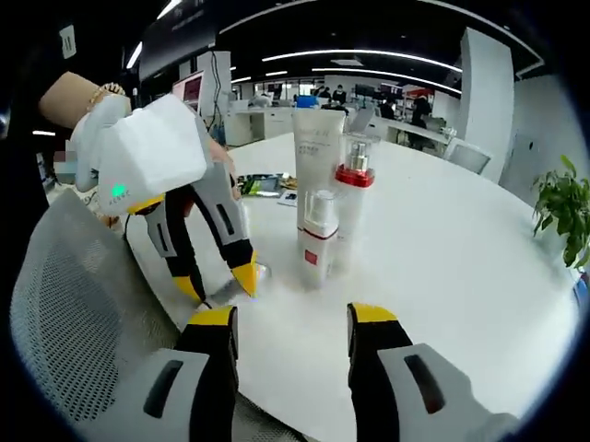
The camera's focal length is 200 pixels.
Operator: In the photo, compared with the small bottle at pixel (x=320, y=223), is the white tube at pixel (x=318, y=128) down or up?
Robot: Up
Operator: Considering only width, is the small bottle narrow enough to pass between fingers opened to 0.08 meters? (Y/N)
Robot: Y
